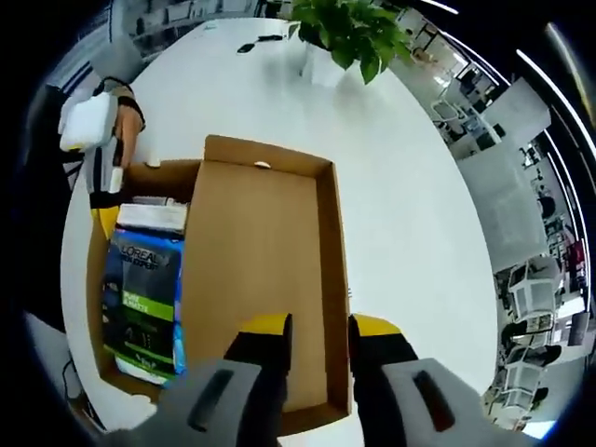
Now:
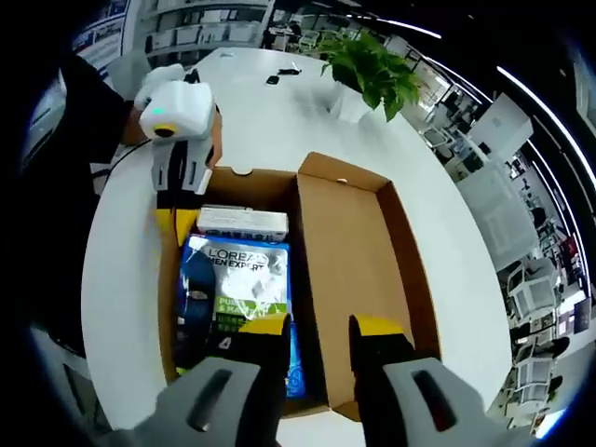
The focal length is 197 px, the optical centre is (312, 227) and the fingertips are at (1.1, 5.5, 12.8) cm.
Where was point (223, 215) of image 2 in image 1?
[135, 212]
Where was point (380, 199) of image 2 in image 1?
[319, 185]
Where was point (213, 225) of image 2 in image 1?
[128, 222]
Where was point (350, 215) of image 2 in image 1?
[271, 206]
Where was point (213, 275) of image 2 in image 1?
[122, 270]
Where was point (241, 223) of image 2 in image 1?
[148, 220]
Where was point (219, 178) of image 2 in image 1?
[138, 172]
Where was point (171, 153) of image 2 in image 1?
[94, 158]
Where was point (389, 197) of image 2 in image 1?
[327, 183]
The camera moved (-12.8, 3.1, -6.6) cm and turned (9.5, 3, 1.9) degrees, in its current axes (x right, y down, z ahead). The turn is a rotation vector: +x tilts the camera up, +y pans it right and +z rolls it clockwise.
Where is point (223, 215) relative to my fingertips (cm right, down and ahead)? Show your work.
Same point in image 1: (135, 212)
Lens distortion: too large to triangulate
Depth by eye ≈ 23.0 cm
Right of the camera ≈ -11.1 cm
Down from the camera ≈ -1.5 cm
From the fingertips = (right, down, depth) - fingertips = (-11.1, -1.5, 23.0) - (1.1, 5.5, 12.8) = (-12.2, -7.0, 10.2) cm
Would closing now pinch that exact spot? no
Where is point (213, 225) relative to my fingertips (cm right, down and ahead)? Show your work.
Same point in image 1: (128, 222)
Lens distortion: too large to triangulate
Depth by eye ≈ 22.0 cm
Right of the camera ≈ -12.1 cm
Down from the camera ≈ -0.2 cm
From the fingertips = (right, down, depth) - fingertips = (-12.1, -0.2, 22.0) - (1.1, 5.5, 12.8) = (-13.2, -5.7, 9.2) cm
Would closing now pinch that exact spot? no
